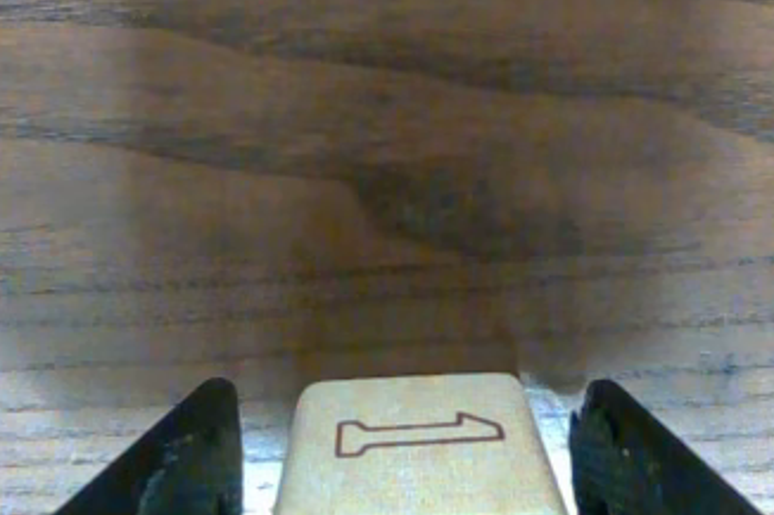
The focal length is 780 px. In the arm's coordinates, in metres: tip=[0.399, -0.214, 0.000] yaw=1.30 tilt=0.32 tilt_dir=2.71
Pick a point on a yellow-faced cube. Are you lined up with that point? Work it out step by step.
Yellow-faced cube: at (421, 494)
Going straight down, the gripper lands at: (394, 425)
Gap right in the image ≈ 0.002 m
Gap up in the image ≈ 0.005 m, ignoring height (the point only appears below the landing spot because of the viewpoint)
Image right, in the arm's axes = (cos(yaw), sin(yaw)) = (cos(1.30), sin(1.30)) = (0.267, 0.964)
Image up, in the arm's axes = (-sin(yaw), cos(yaw)) = (-0.964, 0.267)
Move = gap right × image right + gap up × image up = 0.002 × (0.267, 0.964) + 0.005 × (-0.964, 0.267) = (-0.004, 0.003) m
Target = tip + move = (0.399, -0.214) + (-0.004, 0.003) = (0.395, -0.211) m
Distance to move = √((-0.004)² + 0.003²) = 0.005 m
Lined up (within 0.02 m)? 0.005 < 0.02, so yes
